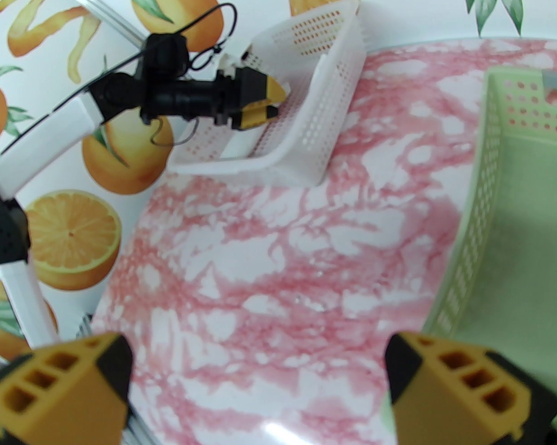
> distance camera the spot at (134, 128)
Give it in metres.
0.718 m
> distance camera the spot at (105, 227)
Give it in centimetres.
69.7 cm
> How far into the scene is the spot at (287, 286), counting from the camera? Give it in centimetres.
32.9 cm
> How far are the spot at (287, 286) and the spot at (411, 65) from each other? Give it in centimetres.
35.8 cm
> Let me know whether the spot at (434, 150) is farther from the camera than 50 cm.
no
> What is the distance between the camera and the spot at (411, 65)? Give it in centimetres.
36.7 cm
